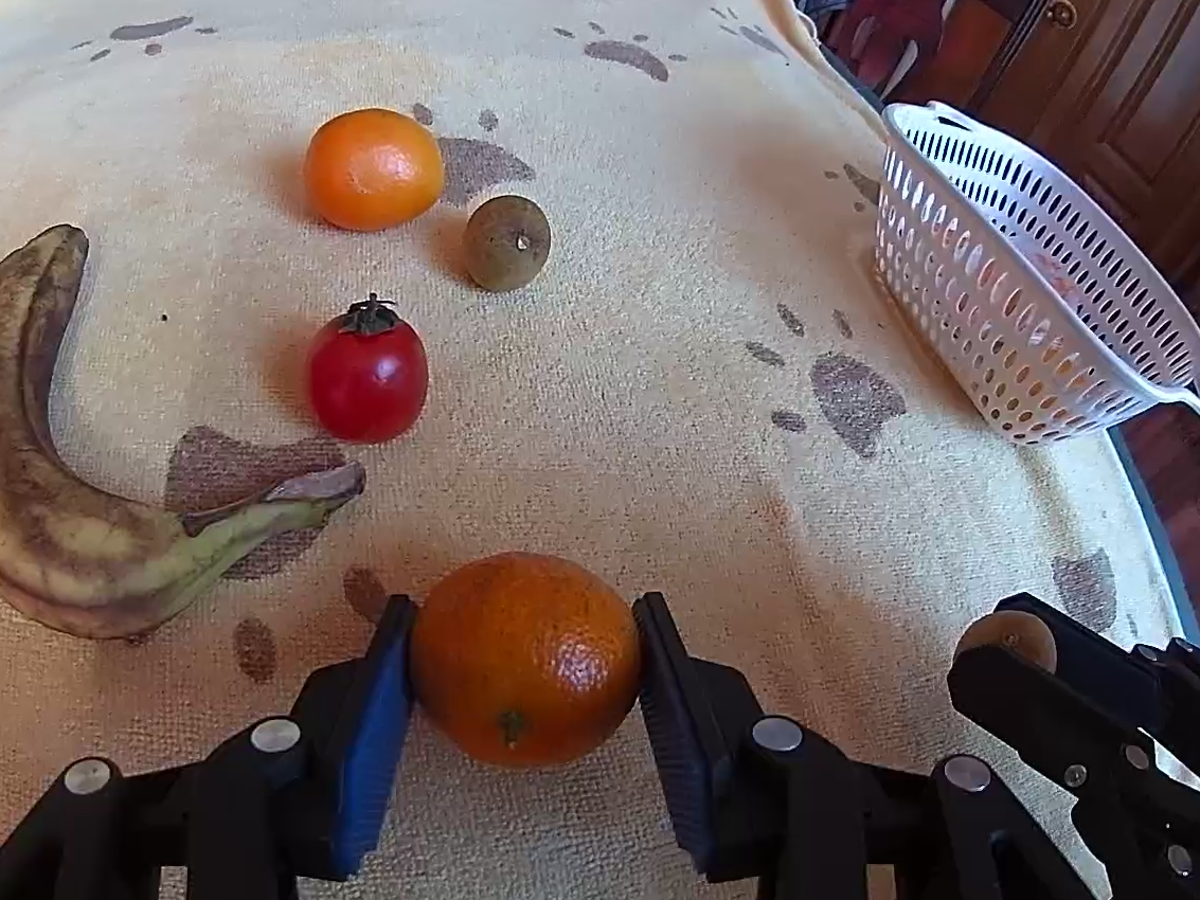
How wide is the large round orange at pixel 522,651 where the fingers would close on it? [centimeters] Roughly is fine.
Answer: I'd put it at 4 centimeters.
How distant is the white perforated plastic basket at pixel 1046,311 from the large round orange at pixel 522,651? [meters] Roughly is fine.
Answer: Approximately 0.19 meters.
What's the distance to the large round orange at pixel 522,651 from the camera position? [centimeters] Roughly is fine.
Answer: The camera is 10 centimeters from the large round orange at pixel 522,651.
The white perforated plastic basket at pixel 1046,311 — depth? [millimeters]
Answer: Around 154 millimeters.
